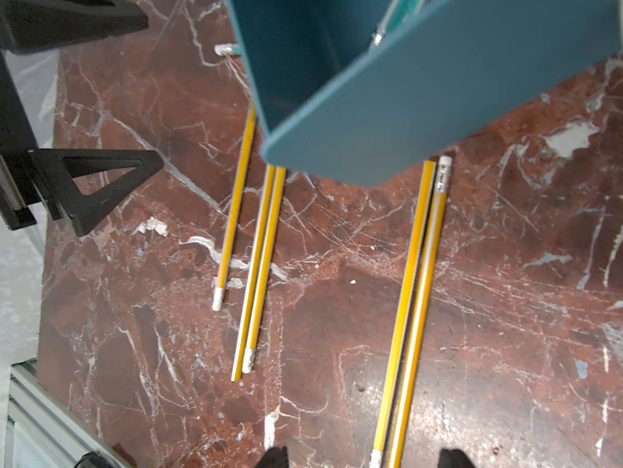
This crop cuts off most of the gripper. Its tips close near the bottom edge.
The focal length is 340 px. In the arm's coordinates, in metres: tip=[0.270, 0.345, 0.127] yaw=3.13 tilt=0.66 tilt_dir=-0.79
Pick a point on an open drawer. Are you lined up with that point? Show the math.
Open drawer: pixel (412, 91)
Where the gripper would land, going straight down: (462, 356)
Offset right in the image ≈ 0.014 m (measured parallel to the ground, though from here the point appears left of the landing spot)
Offset up in the image ≈ 0.090 m
Image right, in the arm's axes = (cos(yaw), sin(yaw)) = (cos(3.13), sin(3.13)) = (-1.000, 0.012)
Image up, in the arm's axes = (-sin(yaw), cos(yaw)) = (-0.012, -1.000)
Move = offset right · image right + offset up · image up = 0.014 · (-1.000, 0.012) + 0.090 · (-0.012, -1.000) = (-0.015, -0.090) m
New position = tip + move = (0.270, 0.345) + (-0.015, -0.090) = (0.255, 0.255) m
Distance to move = √((-0.015)² + (-0.090)²) = 0.091 m
Lined up (within 0.02 m)? 0.091 ≥ 0.02, so no
